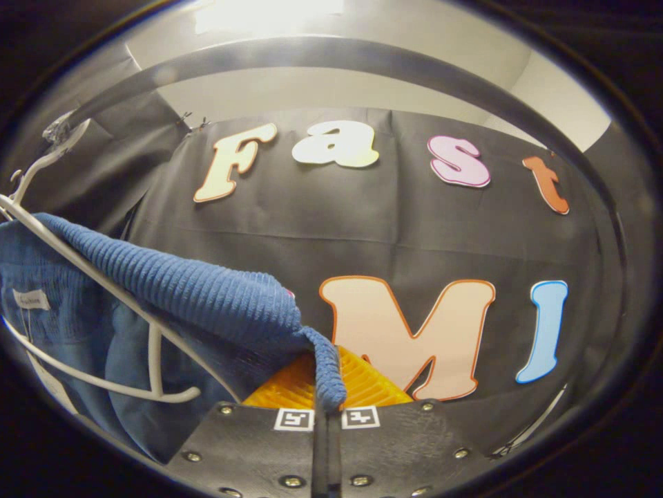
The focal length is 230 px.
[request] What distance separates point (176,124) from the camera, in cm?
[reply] Approx. 69.1 centimeters
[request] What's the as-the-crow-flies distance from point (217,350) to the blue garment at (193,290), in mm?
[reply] Approx. 51 millimeters
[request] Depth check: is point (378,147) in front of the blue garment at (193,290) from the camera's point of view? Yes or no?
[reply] No
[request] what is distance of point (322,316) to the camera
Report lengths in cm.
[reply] Approx. 39.9 centimeters
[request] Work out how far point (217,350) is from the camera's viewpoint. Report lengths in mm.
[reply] Approx. 111 millimeters
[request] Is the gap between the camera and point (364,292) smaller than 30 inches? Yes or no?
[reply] Yes
